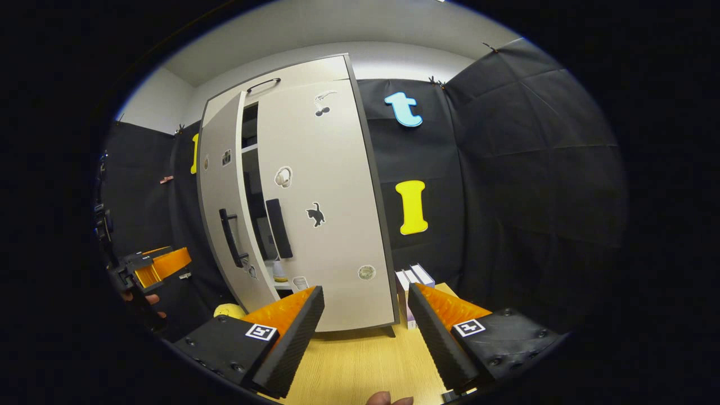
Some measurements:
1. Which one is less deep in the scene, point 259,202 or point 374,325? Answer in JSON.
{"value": "point 374,325"}
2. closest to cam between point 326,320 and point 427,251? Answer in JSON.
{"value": "point 326,320"}
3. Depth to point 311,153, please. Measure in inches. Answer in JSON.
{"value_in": 15.0}
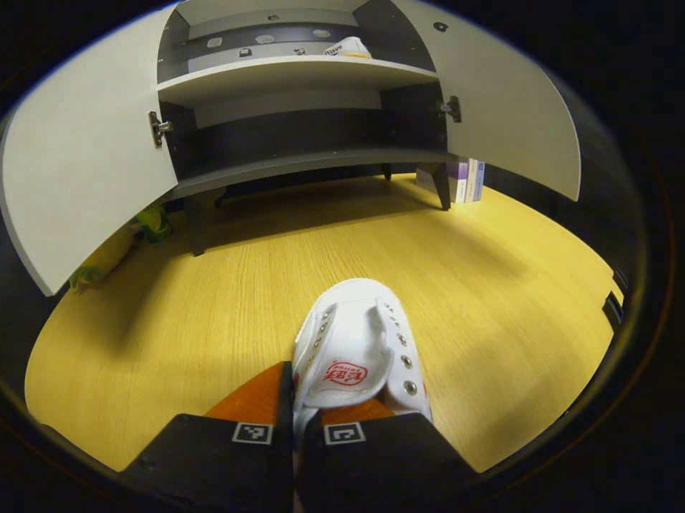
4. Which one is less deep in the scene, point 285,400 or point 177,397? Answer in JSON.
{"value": "point 285,400"}
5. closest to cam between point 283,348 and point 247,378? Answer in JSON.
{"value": "point 247,378"}
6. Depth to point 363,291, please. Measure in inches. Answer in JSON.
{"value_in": 7.4}
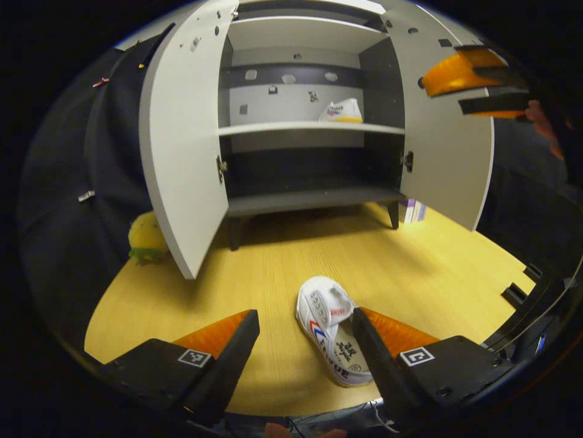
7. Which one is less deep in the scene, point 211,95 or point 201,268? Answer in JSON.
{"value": "point 211,95"}
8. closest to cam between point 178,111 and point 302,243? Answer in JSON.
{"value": "point 178,111"}
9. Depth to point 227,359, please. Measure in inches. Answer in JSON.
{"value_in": 2.9}
